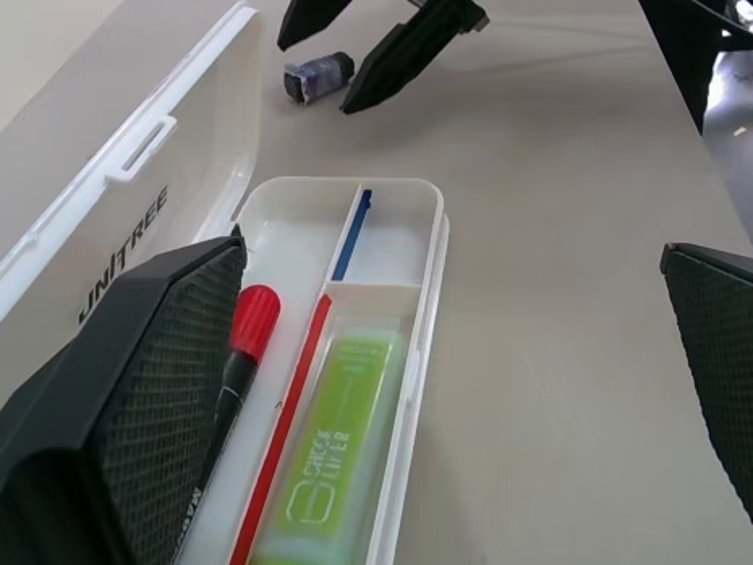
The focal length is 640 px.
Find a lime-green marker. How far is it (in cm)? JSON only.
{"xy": [303, 560], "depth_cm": 15.7}
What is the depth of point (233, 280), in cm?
10.2
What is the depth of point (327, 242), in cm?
26.4
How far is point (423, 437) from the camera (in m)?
0.20
